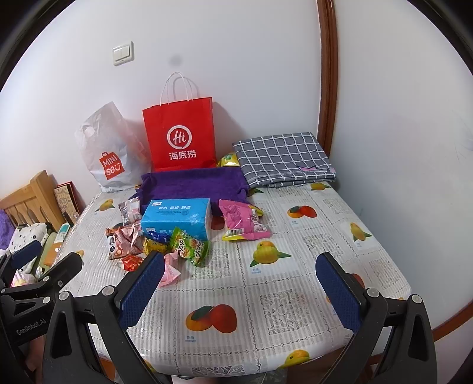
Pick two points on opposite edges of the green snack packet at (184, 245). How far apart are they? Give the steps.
True span ≈ 7.8 cm
Edges: (170, 239), (206, 255)
Span in pixels = √((206 - 170)² + (255 - 239)²) = 39 px
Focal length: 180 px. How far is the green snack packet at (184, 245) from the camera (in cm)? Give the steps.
Depth = focal length × true span / span in pixels = 180 × 7.8 / 39 = 36.0 cm
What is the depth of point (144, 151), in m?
0.598
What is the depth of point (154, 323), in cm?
23.1
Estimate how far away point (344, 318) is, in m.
0.063
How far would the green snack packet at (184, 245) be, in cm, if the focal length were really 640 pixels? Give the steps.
Depth = focal length × true span / span in pixels = 640 × 7.8 / 39 = 128.0 cm
